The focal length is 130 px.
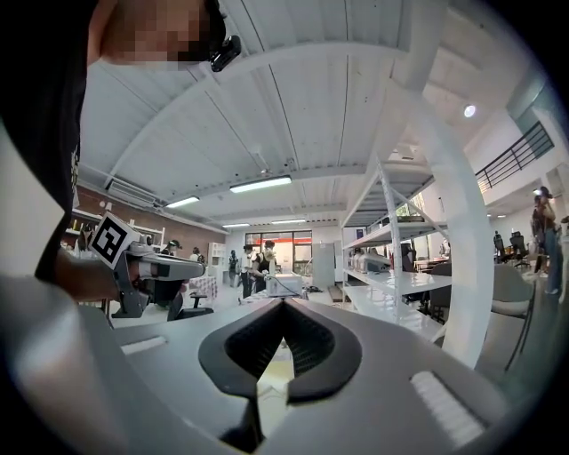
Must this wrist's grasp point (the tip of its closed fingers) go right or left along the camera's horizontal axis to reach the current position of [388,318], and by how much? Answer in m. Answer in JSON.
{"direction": "right", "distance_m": 1.045}

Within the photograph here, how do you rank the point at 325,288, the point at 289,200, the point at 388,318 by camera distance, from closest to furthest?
the point at 388,318, the point at 289,200, the point at 325,288

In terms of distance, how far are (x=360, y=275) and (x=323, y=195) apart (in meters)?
2.56

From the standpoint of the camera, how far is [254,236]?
15.458ft

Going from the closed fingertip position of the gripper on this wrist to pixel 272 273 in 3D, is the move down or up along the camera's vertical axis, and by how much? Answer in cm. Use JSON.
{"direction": "down", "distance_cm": 48.6}

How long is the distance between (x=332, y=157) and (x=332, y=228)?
315.0 cm

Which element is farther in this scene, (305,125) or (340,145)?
(340,145)

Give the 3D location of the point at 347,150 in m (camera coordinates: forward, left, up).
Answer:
(1.863, -1.018, 1.296)

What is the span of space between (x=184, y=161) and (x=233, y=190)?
108.0 cm

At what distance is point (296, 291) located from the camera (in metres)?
1.58

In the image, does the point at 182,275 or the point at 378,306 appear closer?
the point at 182,275

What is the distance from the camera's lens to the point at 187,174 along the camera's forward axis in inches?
91.90

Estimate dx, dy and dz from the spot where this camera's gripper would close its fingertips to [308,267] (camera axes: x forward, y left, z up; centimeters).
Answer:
(471.1, -92.5, -128.7)

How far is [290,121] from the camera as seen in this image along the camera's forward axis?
1.42 meters

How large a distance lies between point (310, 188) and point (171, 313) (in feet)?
11.30

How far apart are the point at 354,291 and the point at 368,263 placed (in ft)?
3.02

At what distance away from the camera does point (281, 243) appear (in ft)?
15.89

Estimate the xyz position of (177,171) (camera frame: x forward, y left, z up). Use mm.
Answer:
(2165, 2158, 1212)

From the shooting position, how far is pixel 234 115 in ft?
4.19

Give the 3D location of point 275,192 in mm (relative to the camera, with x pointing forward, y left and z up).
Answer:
(3347, 227, 982)

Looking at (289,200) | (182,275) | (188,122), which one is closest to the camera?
(182,275)

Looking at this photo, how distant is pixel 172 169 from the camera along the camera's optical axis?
6.836 feet

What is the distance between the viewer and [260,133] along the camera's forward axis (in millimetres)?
1604

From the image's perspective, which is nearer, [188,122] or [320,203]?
[188,122]

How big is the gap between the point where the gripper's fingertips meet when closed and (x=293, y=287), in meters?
1.62

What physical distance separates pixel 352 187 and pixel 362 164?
0.79 metres

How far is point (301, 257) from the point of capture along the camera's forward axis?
4859 millimetres
